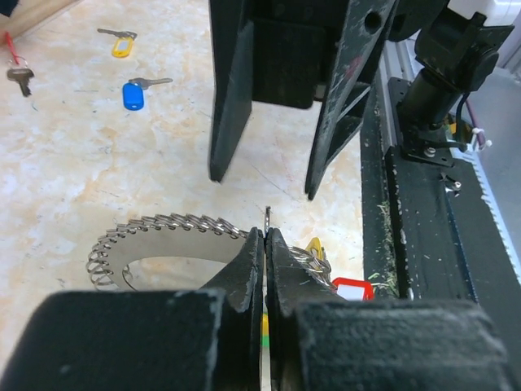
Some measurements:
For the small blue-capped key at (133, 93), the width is 2.2 cm.
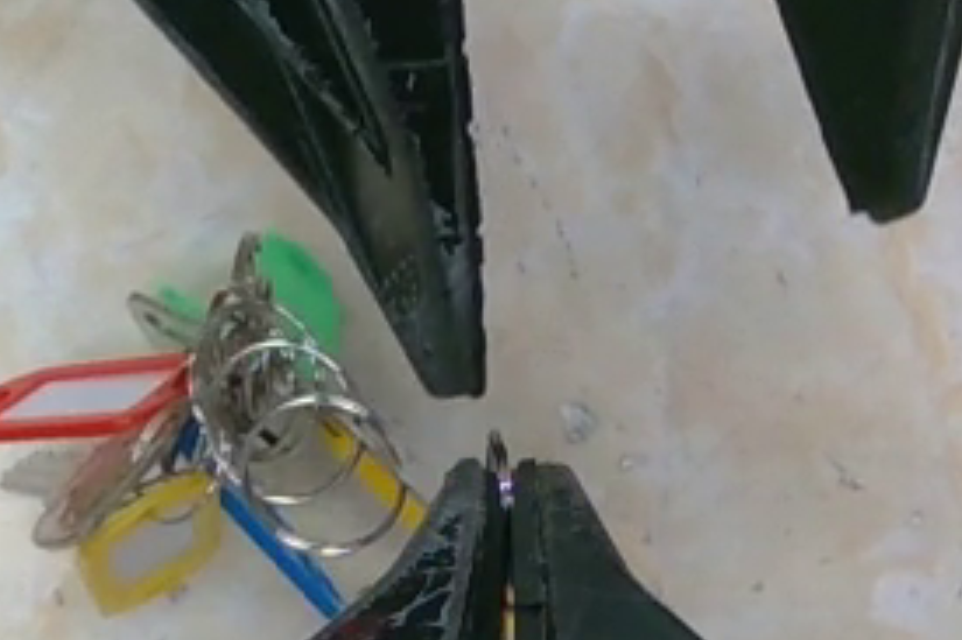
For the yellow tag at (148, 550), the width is 1.8 cm.
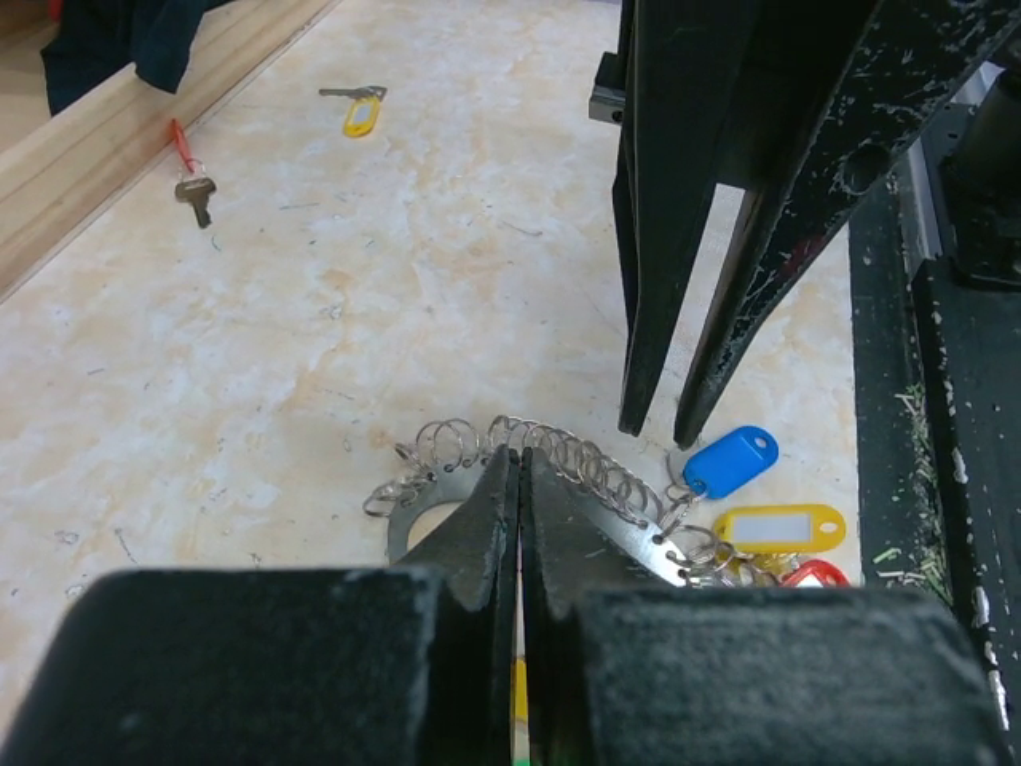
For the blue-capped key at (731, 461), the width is 2.1 cm.
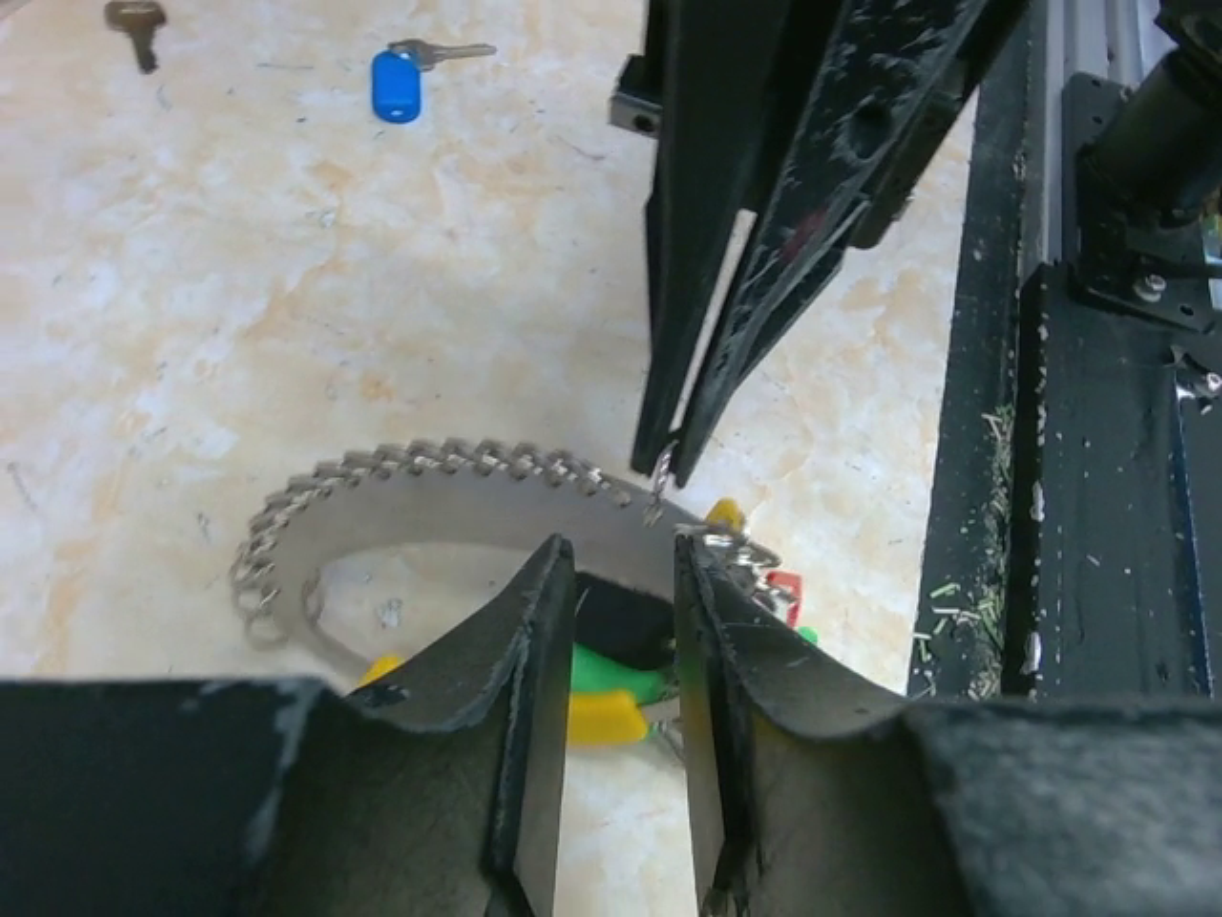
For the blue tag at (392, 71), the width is 2.2 cm.
